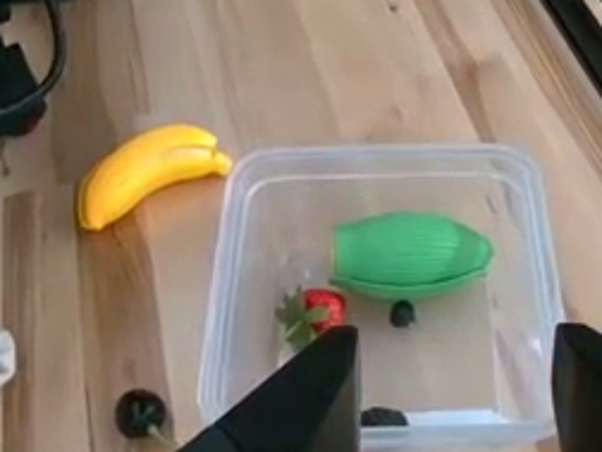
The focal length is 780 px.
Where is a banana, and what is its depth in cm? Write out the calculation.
Position in the image: (173, 154)
Endpoints: (77, 200), (215, 139)
Size in pixels = √((215 − 77)² + (200 − 139)²) = 151 px
Real size ≈ 9.1 cm
Depth = focal length × real size ÷ size in pixels = 780 × 9.1 ÷ 151 = 47.0 cm
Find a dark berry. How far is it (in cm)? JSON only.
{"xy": [142, 412], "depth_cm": 39.5}
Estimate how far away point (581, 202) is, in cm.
49.1
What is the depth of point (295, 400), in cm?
8.0
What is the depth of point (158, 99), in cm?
54.4
